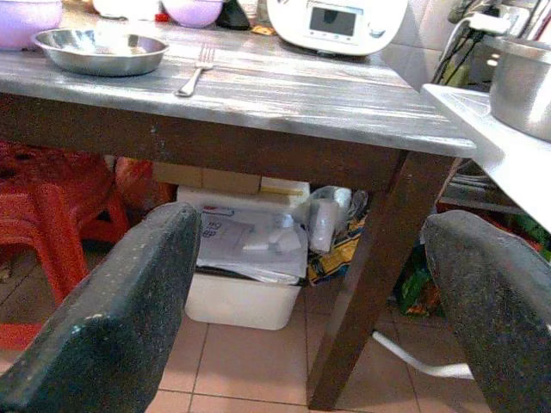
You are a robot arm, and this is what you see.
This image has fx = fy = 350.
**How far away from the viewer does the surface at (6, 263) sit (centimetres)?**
About 101 centimeters.

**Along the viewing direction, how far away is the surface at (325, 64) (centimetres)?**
That's 66 centimeters.

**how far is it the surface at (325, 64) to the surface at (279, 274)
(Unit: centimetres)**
Around 48 centimeters, point to point.

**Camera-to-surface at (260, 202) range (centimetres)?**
Roughly 101 centimeters.

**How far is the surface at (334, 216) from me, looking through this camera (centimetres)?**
Looks like 97 centimeters.

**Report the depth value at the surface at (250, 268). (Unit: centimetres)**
84 centimeters from the camera.

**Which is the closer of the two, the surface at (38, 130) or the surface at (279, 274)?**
The surface at (38, 130) is in front.

